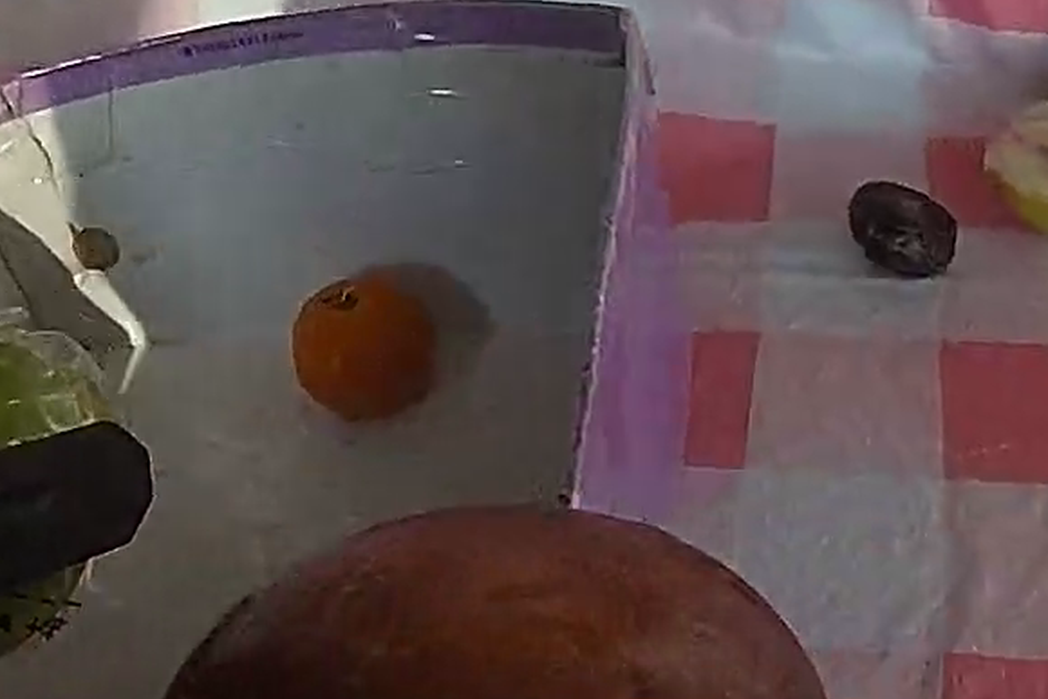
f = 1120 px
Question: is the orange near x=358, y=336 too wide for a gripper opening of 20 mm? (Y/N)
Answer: Y

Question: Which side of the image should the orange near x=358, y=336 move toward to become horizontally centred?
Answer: right

